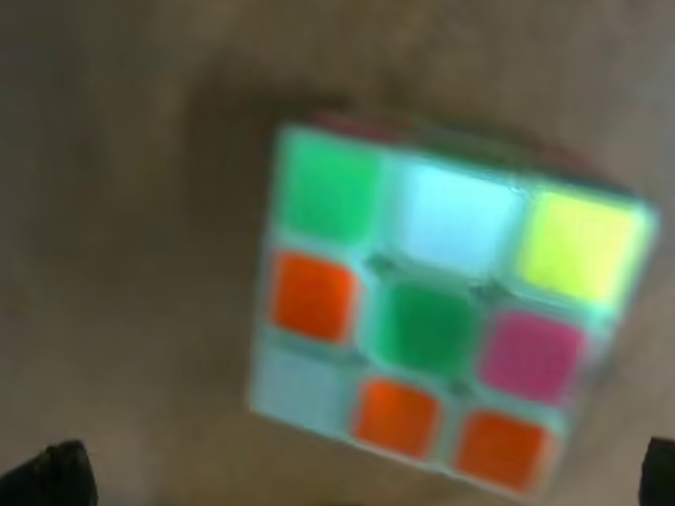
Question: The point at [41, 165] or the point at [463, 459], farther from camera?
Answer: The point at [41, 165].

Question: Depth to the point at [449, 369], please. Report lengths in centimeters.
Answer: 9.1 centimetres.

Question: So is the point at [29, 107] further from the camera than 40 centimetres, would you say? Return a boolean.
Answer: False

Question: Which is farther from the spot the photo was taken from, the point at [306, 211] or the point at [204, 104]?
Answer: The point at [204, 104].

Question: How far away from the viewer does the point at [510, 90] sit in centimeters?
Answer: 12.8 centimetres.

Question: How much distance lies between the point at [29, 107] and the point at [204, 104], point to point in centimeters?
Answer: 5.6 centimetres.

